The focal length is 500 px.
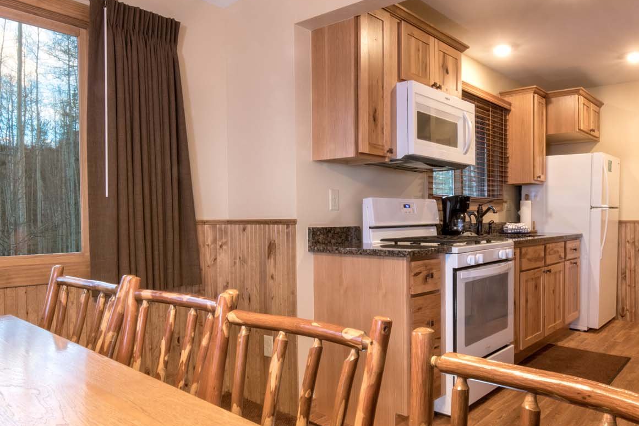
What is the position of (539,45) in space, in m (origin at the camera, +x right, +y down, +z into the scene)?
(1.73, -1.31, 3.72)

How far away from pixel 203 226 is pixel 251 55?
1038 millimetres

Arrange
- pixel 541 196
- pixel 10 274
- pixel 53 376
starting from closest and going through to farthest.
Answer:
pixel 53 376 < pixel 10 274 < pixel 541 196

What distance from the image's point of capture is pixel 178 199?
2778 mm

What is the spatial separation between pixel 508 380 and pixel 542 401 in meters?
2.45

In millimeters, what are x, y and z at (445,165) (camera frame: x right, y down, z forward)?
(834, -311, 3201)

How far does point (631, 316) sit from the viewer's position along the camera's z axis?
462 centimetres

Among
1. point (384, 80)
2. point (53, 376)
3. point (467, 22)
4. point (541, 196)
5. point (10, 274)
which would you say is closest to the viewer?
point (53, 376)

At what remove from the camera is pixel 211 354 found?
1.09 m

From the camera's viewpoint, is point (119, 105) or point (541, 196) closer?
point (119, 105)

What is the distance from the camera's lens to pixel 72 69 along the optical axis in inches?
99.9

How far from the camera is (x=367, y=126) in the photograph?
2.58 meters

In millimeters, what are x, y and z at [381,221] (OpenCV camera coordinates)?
(383, 50, 2999)

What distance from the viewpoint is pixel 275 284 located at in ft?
8.85

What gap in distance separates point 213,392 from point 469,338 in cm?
188

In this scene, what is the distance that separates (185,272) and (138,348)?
154 cm

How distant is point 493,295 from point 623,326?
2.45 m

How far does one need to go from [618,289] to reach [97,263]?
462 centimetres

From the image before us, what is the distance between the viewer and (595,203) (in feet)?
13.9

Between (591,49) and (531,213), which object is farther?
(531,213)

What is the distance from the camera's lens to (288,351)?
2.77 m

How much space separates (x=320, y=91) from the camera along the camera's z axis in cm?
271
